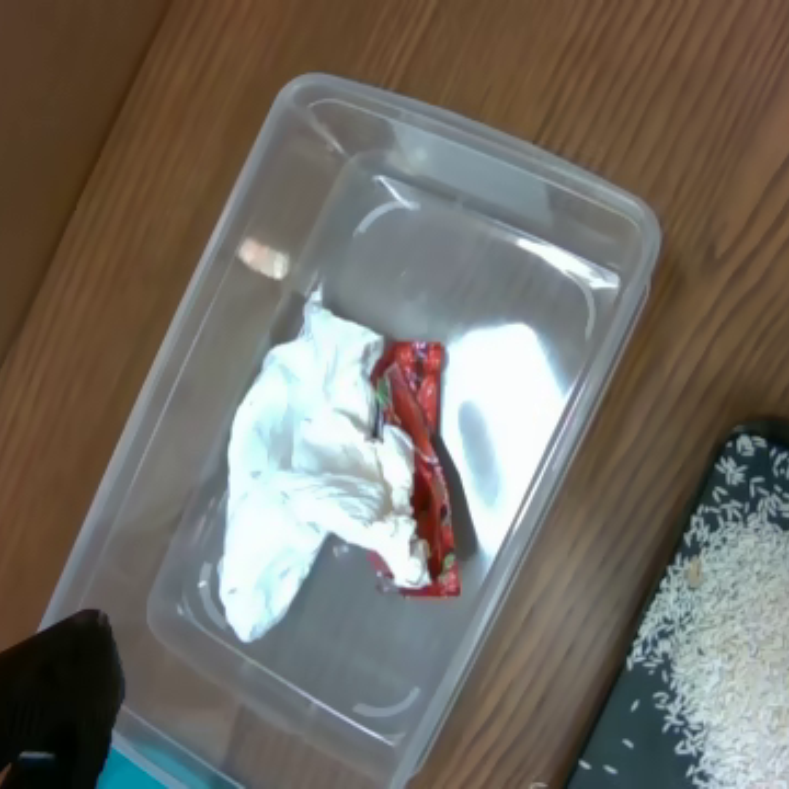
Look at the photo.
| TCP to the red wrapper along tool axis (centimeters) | 28.5 |
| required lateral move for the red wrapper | left |
